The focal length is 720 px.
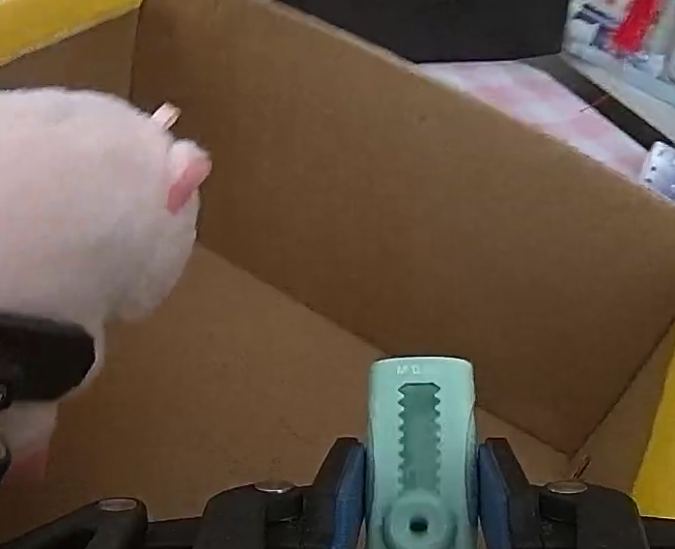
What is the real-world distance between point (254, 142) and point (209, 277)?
0.06 meters

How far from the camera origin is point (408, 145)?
0.773 ft

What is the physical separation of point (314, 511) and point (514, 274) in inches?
6.15

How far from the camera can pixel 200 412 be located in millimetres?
252

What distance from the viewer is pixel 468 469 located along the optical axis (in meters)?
0.12

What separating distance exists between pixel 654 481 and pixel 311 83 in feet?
0.56

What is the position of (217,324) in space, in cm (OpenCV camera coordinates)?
(-4.8, 1.9, 28.3)

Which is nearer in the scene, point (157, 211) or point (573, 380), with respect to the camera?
point (157, 211)

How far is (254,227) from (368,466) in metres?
0.18

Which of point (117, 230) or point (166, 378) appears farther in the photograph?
point (166, 378)

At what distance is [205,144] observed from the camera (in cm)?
28.1

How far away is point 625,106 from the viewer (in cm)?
55.8

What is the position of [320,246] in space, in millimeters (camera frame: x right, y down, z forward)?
(-7, -11, 277)

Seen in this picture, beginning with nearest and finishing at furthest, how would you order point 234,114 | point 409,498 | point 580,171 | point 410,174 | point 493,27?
point 409,498 < point 580,171 < point 410,174 < point 234,114 < point 493,27

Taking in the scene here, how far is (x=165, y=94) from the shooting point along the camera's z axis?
0.28 metres

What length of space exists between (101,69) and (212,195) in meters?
0.07

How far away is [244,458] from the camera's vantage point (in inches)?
9.47

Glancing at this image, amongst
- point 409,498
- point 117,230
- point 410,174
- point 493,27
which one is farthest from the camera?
point 493,27

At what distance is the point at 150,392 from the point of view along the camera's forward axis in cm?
25.3

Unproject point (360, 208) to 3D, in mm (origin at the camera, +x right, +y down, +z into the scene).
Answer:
(8, -24, 258)

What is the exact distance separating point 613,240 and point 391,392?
11.6 centimetres

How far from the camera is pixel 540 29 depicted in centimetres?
57.1

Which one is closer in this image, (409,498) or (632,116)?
(409,498)
